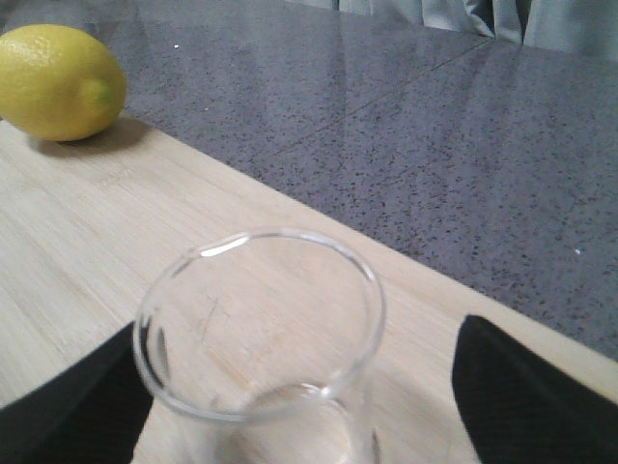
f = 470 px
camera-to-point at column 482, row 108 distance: 33.8cm.
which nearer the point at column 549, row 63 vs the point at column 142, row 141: The point at column 142, row 141.
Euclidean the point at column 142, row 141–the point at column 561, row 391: 26.2cm.
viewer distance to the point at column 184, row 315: 11.5cm.
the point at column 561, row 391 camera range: 7.8cm.
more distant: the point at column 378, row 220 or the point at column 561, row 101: The point at column 561, row 101.
